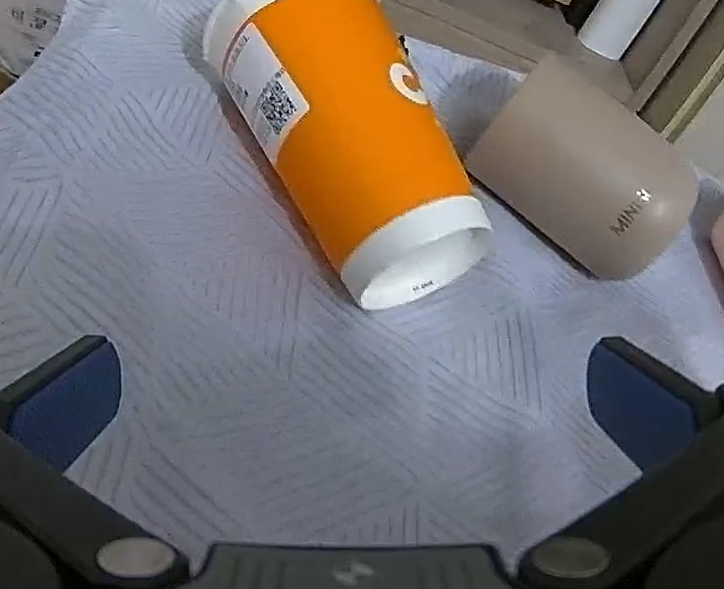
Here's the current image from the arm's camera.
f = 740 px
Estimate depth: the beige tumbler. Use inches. Around 13.1 in.
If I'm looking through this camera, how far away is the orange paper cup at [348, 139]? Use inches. 10.7 in, roughly.
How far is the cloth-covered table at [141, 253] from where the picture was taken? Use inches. 10.5 in.
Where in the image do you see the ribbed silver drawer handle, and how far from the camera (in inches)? I can't find the ribbed silver drawer handle in this picture.
